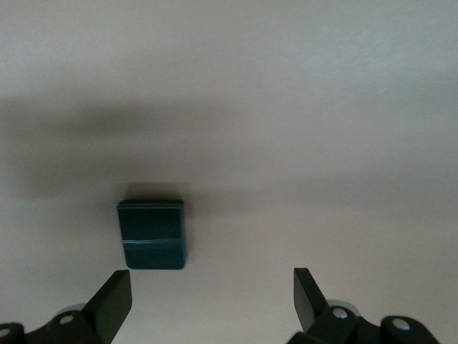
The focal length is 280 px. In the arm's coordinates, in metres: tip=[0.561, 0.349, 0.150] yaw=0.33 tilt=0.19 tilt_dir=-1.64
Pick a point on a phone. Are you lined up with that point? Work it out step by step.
Phone: pixel (152, 234)
Spot straight below the gripper: (229, 188)
Gap right in the picture: about -0.084 m
Gap up in the picture: about -0.047 m
Picture right, in the arm's axes = (cos(yaw), sin(yaw)) = (cos(0.33), sin(0.33)) = (0.946, 0.324)
Picture up, in the arm's axes = (-sin(yaw), cos(yaw)) = (-0.324, 0.946)
Move = gap right * picture right + gap up * picture up = -0.084 * (0.946, 0.324) + (-0.047) * (-0.324, 0.946) = (-0.064, -0.072) m
Goal = tip + move = (0.561, 0.349) + (-0.064, -0.072) = (0.497, 0.277) m
Length of the move = sqrt((-0.064)^2 + (-0.072)^2) = 0.096 m
Lined up (within 0.02 m)? 0.096 >= 0.02, so no
